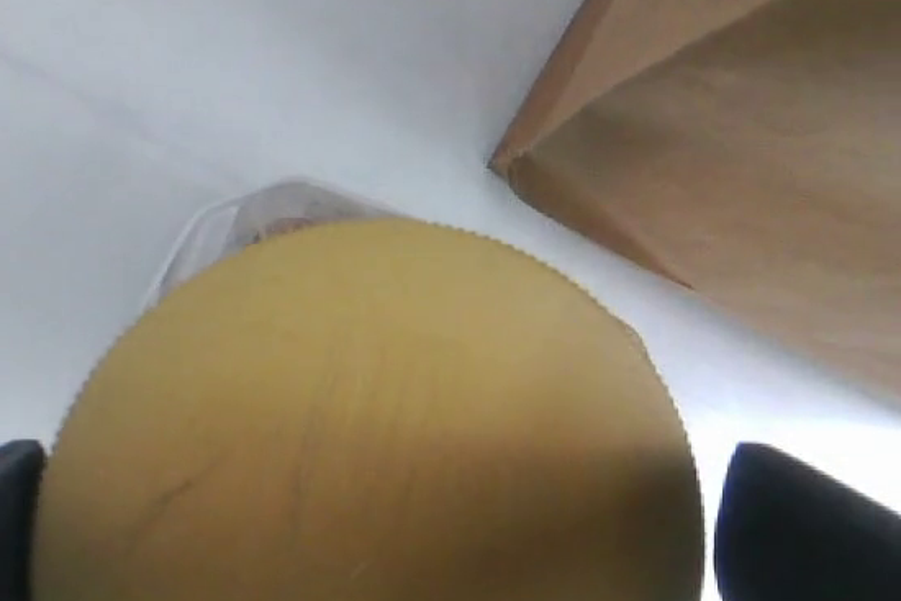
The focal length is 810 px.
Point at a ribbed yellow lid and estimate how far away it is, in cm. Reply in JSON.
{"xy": [369, 498], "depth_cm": 11.2}
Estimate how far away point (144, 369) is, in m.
0.110
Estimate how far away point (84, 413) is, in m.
0.111
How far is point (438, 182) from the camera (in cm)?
27.5
